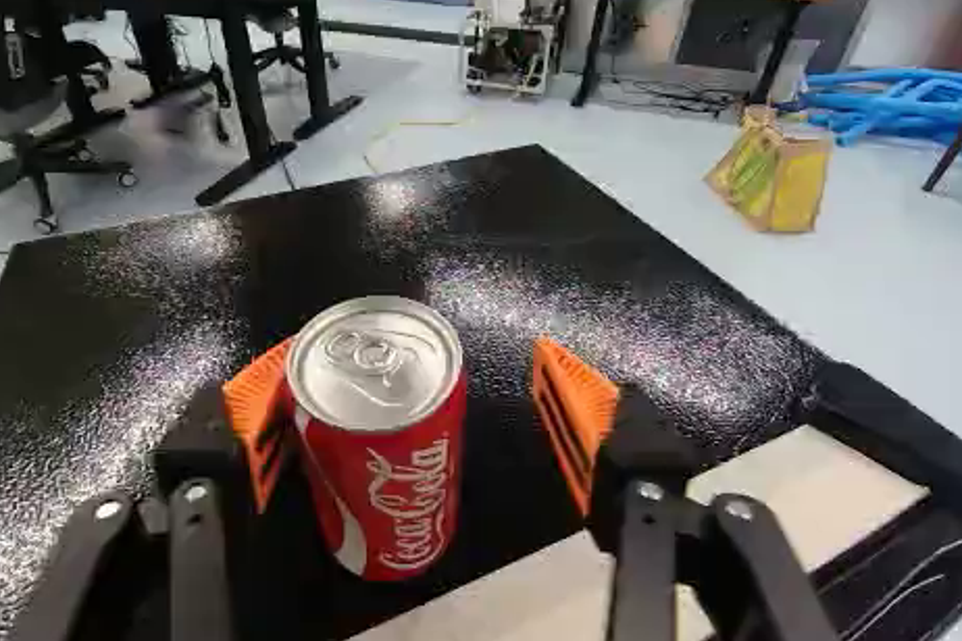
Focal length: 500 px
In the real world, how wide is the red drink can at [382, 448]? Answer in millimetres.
approximately 50 mm
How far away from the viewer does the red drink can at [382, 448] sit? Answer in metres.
approximately 0.141 m
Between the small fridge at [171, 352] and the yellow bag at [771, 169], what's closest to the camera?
the small fridge
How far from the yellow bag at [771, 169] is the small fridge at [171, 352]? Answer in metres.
approximately 2.120 m
